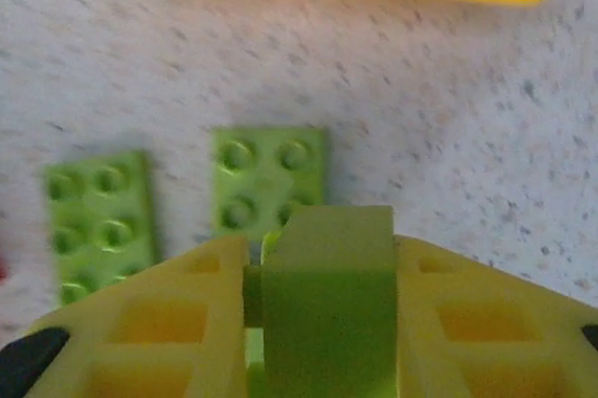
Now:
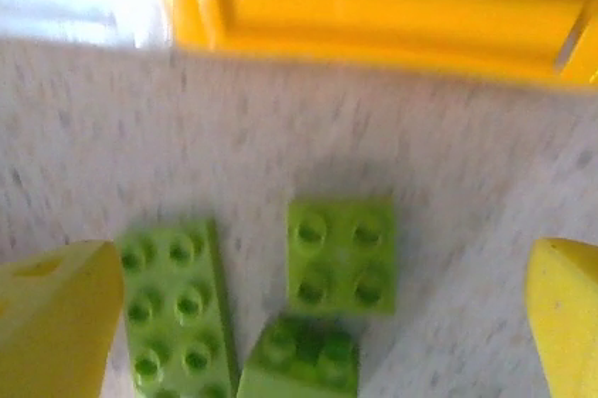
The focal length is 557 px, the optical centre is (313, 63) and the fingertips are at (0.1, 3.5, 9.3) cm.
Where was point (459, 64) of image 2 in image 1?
out of view
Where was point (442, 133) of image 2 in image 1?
[382, 61]
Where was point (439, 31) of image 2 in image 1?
out of view
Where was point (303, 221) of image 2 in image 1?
[228, 148]
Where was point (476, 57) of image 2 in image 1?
out of view
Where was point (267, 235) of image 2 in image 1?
[201, 170]
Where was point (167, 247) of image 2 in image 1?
[95, 178]
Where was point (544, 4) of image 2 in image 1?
out of view
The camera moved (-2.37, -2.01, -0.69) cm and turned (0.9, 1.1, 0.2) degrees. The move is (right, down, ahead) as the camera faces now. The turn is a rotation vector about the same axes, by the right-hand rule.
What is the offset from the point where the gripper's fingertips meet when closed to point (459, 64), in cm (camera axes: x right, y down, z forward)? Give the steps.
In image 1: out of view, so can't triangulate
Depth by eye ~ 14.9 cm
Right of the camera = (x - centre x) * depth / focal length = (459 - 313) * 14.9 / 557 = 3.9 cm
Down from the camera = (y - centre y) * depth / focal length = (64 - 63) * 14.9 / 557 = 0.0 cm
From the fingertips = (right, down, depth) - fingertips = (3.9, 0.0, 14.9) - (0.1, 3.5, 9.3) = (3.8, -3.5, 5.6) cm
If I closed now, would that point be between the fingertips? no
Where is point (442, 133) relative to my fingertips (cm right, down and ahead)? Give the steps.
In image 1: (382, 61)
Lens distortion: small
Without the rotation = (382, 61) rotated by (-0.9, -1.1, -0.2) degrees = (371, 70)
Parallax in x = 371 - 442 = -71 px
Pixels from centre = 371 - 313 = 58 px
Depth = (focal length * move right - pixels from centre * move ahead) / parallax = (557 * (-2.37) - 58 * (-0.69)) / (-71) = (-1320.09 - (-40.02)) / (-71) = -1280.07 / (-71) = 18.0 cm
Right of the camera = (x - centre x) * depth / focal length = (442 - 313) * 18.0 / 557 = 4.2 cm
Down from the camera = (y - centre y) * depth / focal length = (133 - 63) * 18.0 / 557 = 2.3 cm
From the fingertips = (right, down, depth) - fingertips = (4.2, 2.3, 18.0) - (0.1, 3.5, 9.3) = (4.1, -1.2, 8.7) cm
If I closed now, would that point be between the fingertips? no
